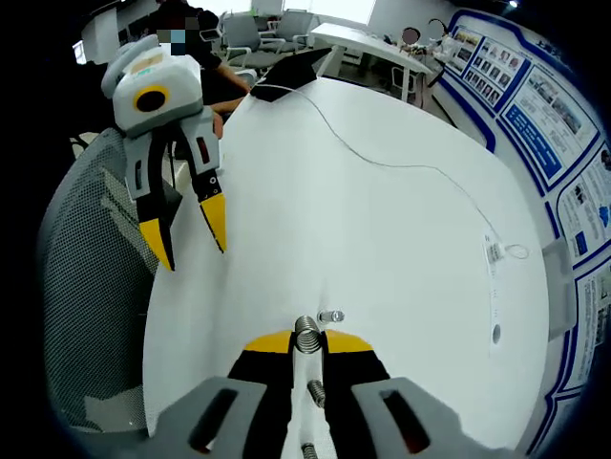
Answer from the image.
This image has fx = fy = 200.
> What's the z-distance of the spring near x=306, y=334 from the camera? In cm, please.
11.0 cm
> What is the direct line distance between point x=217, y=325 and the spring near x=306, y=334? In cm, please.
14.3 cm
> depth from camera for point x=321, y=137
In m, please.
0.349 m
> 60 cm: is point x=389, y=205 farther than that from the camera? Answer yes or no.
no
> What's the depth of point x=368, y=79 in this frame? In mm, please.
2156 mm
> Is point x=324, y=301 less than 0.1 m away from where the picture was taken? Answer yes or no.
no
